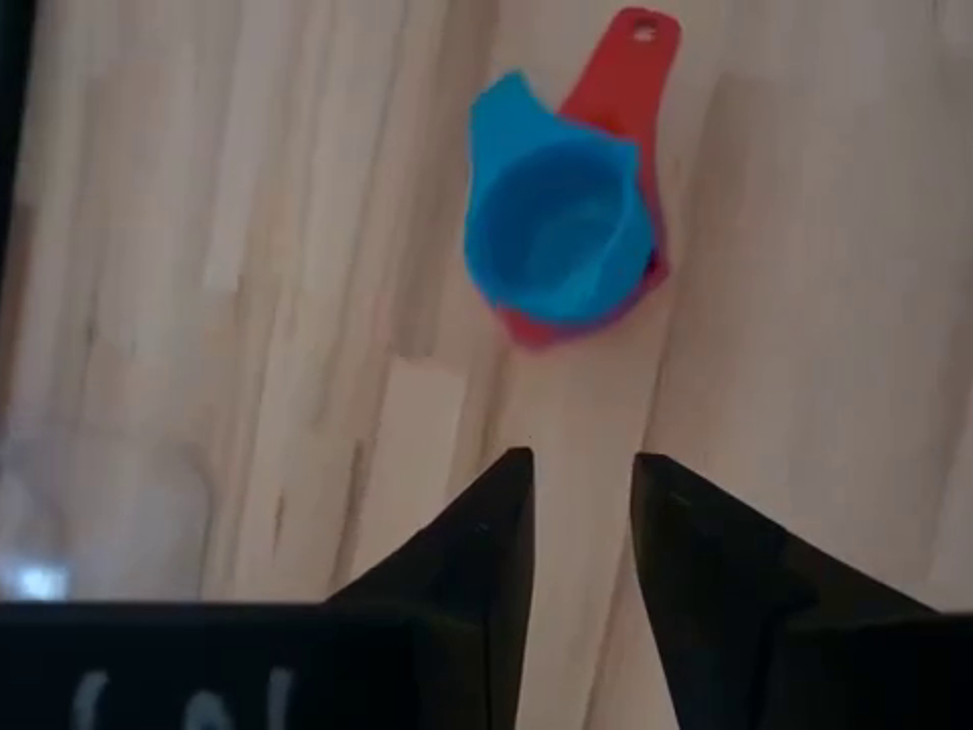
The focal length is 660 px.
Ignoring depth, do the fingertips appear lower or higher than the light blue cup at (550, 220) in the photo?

lower

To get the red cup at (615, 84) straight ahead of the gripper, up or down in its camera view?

up

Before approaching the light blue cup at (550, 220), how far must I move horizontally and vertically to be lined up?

4 mm to the left, then 22 mm up

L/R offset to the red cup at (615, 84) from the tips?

22 mm to the right

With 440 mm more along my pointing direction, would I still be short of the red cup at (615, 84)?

no

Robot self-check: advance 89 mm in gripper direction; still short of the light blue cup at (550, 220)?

yes

